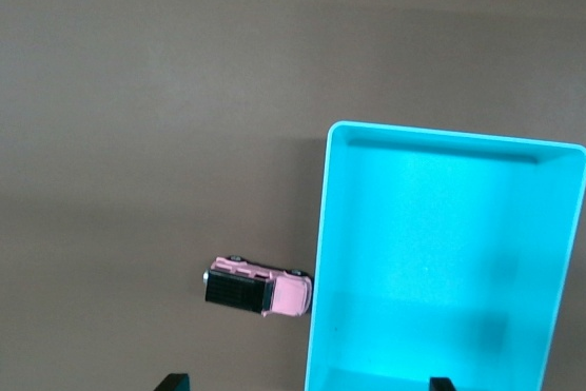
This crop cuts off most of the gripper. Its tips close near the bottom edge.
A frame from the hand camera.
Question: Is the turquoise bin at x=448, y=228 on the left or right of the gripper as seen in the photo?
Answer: Right.

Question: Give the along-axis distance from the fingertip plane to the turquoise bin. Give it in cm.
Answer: 32.8 cm.

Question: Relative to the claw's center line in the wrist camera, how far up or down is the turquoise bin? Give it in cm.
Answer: 3.1 cm up.

